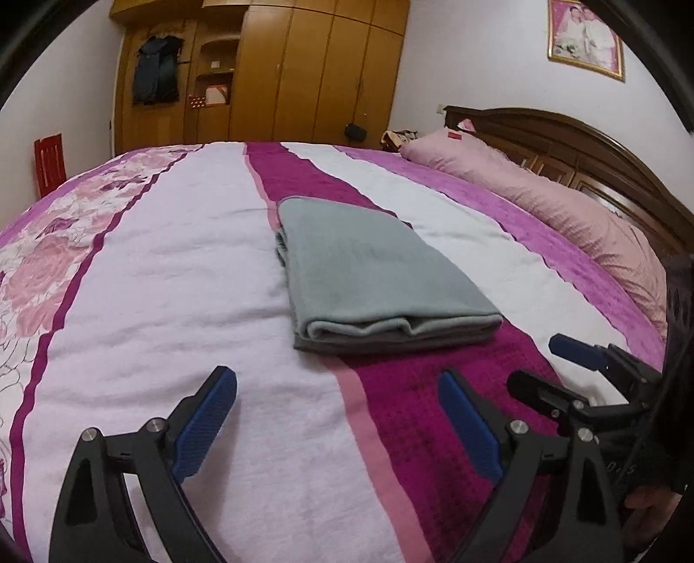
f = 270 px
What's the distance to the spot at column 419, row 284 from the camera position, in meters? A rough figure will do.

That's 0.19 m.

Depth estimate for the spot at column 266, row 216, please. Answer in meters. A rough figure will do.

0.31 m or so.

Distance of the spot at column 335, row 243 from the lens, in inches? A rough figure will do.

Maybe 8 in.

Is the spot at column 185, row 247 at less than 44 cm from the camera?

yes

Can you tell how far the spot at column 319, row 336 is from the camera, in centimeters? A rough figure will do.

Somewhere near 14 cm.

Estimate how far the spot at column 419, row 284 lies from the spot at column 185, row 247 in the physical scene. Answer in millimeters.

It comes to 212 mm.

